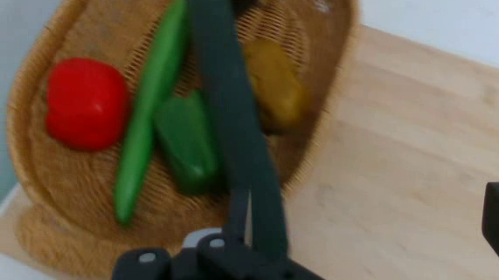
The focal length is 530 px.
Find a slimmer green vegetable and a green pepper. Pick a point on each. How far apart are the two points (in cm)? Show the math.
Slimmer green vegetable: at (153, 105), depth ≈ 48.5 cm
Green pepper: at (189, 141), depth ≈ 43.1 cm
Difference across the image ≈ 5.3 cm
Depth difference = 48.5 − 43.1 = 5.4 cm
Distance = √(difference across the image² + depth difference²) = √(5.3² + 5.4²) = 7.6 cm
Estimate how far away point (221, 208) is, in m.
0.472
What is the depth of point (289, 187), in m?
0.407
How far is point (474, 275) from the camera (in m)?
0.456
